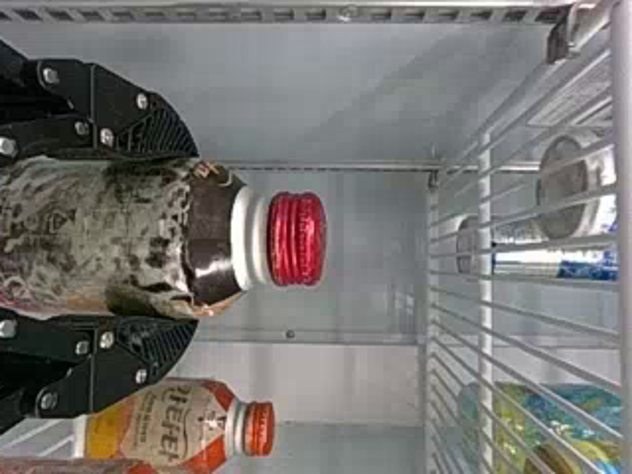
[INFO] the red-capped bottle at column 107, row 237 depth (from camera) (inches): 6
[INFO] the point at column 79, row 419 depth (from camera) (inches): 12
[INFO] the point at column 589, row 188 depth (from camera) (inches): 6
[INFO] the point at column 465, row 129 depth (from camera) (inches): 13
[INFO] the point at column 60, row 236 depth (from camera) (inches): 6
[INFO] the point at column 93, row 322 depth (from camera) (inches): 5
